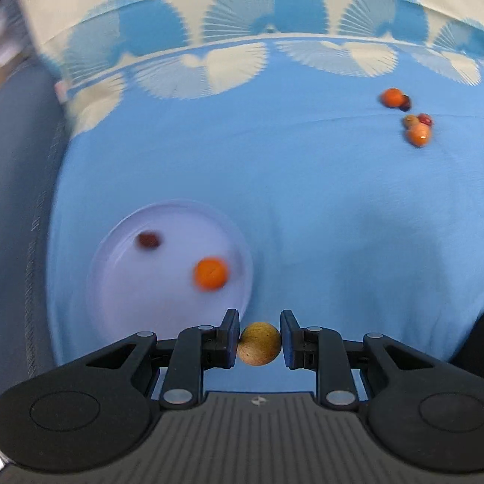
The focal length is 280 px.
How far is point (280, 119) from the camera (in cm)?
40.1
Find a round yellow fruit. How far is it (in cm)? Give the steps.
Location: (258, 343)
Opposite edges: (254, 366), (266, 322)
Span in the image = √((266 − 254)² + (366 − 322)²) = 46 px
Actual span ≈ 2.2 cm
Distance = focal length × actual span ÷ span in the image = 280 × 2.2 ÷ 46 = 13.4 cm
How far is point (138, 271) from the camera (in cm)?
31.3
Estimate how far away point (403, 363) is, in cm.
7.8
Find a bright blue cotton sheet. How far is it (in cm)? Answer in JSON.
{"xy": [306, 208], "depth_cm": 34.1}
